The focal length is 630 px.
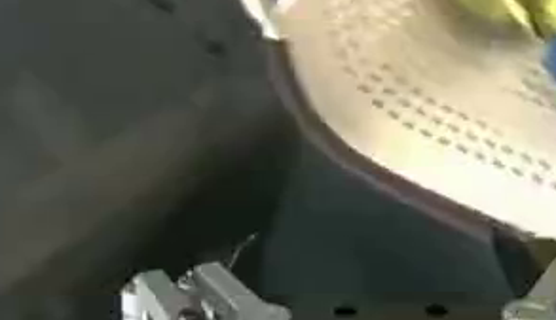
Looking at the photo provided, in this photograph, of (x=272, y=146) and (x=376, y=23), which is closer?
(x=376, y=23)

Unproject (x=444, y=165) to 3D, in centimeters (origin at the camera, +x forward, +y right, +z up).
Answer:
(34.8, 9.5, -0.3)

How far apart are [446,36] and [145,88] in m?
0.236

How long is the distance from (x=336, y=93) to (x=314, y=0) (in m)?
0.056

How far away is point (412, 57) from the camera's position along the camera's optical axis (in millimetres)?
412

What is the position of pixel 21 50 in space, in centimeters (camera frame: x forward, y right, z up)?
(50.1, -19.4, 8.6)

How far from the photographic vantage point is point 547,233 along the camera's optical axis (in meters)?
0.310

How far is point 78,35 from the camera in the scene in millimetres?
526

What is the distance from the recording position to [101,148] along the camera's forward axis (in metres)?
0.461

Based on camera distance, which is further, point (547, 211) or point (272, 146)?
point (272, 146)

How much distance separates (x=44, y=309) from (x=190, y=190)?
130 mm

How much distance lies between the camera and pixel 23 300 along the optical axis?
418mm

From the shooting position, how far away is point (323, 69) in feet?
1.204

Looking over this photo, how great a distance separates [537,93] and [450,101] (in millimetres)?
62

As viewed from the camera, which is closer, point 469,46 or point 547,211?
point 547,211

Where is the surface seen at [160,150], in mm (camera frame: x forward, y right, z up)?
(484, -86, 8)

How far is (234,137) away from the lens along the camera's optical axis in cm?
52.6

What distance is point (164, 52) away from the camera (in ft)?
1.752

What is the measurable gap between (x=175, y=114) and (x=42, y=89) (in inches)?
3.78

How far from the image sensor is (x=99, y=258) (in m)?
0.453

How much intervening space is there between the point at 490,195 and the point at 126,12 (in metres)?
0.369
